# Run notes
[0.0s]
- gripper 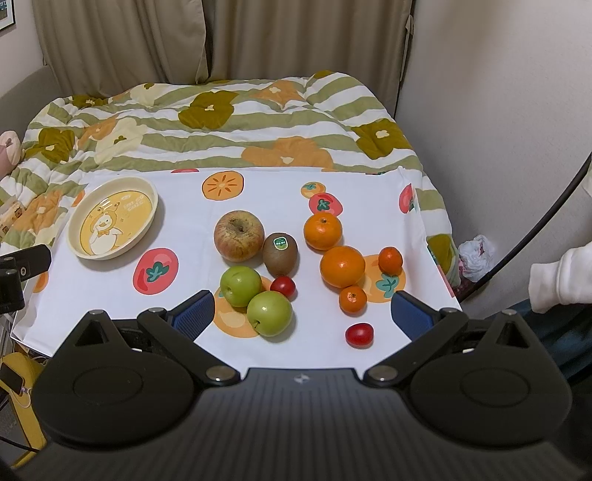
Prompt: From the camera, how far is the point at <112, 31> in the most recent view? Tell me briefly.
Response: I'd say 934 mm.

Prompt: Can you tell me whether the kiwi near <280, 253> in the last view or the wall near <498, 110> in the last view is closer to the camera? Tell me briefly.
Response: I'd say the kiwi.

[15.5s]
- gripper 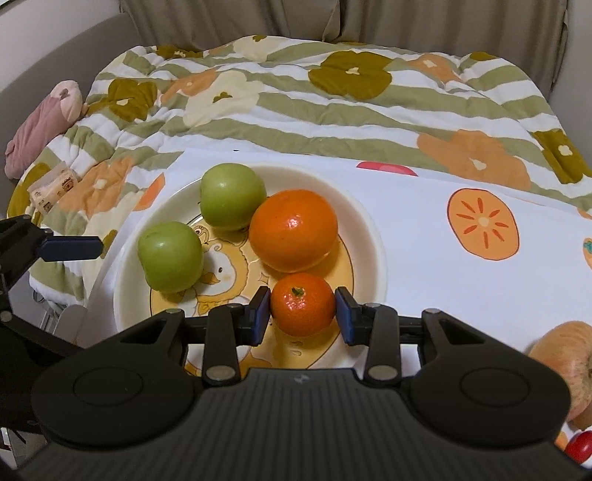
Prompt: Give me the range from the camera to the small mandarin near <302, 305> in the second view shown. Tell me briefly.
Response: Roughly 123 mm from the viewpoint.

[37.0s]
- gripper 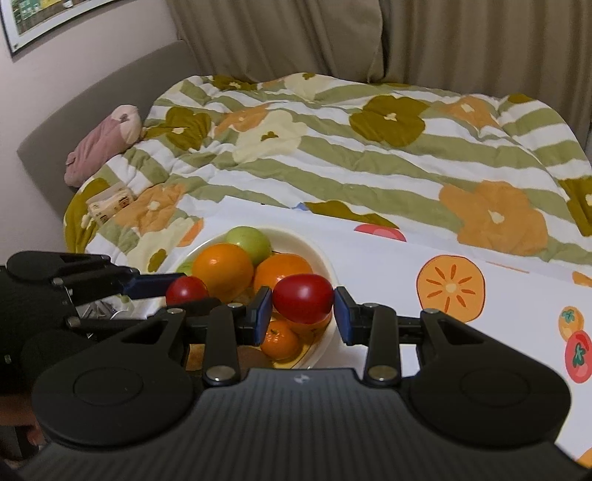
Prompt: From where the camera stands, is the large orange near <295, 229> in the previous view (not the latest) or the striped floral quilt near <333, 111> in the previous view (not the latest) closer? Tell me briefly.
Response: Should be the large orange.

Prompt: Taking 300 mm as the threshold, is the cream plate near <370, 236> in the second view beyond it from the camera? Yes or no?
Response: No.

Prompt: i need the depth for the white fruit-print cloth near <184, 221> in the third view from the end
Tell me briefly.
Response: Roughly 449 mm from the viewpoint.

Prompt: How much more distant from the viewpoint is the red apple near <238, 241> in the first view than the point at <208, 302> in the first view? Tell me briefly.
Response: That's about 240 mm.

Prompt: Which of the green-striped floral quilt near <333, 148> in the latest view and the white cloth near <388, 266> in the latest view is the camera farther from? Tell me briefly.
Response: The green-striped floral quilt, it's more distant.

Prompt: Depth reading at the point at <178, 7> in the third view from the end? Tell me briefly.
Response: Approximately 866 mm.

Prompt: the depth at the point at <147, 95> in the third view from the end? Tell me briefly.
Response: It's 1155 mm away.

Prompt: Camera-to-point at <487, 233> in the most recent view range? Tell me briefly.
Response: 486 mm.

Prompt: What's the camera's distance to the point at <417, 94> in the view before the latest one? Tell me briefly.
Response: That's 618 mm.

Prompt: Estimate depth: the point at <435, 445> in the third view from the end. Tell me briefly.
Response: I'd say 33 mm.

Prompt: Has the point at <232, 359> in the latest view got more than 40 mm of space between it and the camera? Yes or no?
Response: Yes.

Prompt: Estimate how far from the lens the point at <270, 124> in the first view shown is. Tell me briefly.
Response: About 942 mm.

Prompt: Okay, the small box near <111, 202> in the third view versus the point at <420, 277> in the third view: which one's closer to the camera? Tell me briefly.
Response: The point at <420, 277> in the third view is closest.

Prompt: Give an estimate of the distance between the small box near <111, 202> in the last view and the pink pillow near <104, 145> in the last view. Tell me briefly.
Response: Somewhere around 290 mm.

